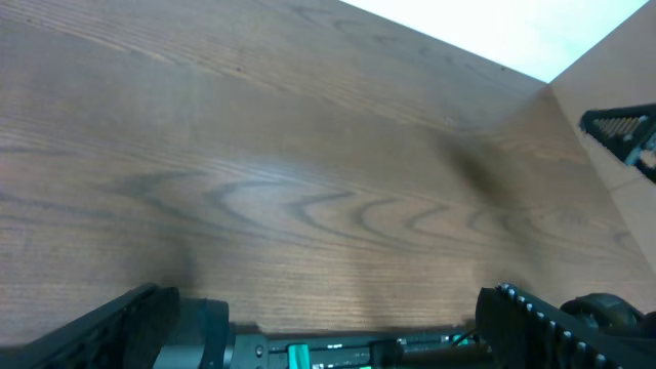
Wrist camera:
Query: Is the point at x=528, y=274 nearer than 40 centimetres to the camera or not? Answer yes or no.
Result: no
Query: Is the point at x=391, y=248 nearer than 100 centimetres to the camera or not? Answer yes or no.
Result: yes
Query: Is the point at x=262, y=280 nearer than 65 centimetres to the camera or not? Answer yes or no.
Result: yes
Query: Is the point at x=218, y=243 nearer than 30 centimetres to the camera or not? Answer yes or no.
Result: no
Query: Is the point at x=595, y=120 nearer than 20 centimetres to the camera or not? Answer yes or no.
Result: no
Query: Is the point at x=627, y=28 nearer than 210 centimetres to the camera or not? Answer yes or no.
Result: yes
Query: What distance separates the point at x=234, y=226 from the point at x=218, y=243? Measure in centimetres.
Result: Looks like 2.9 centimetres.
Query: The point at x=627, y=28 from the point at x=262, y=280, distance? Measure in centimetres.
Result: About 117.4 centimetres, straight-line.
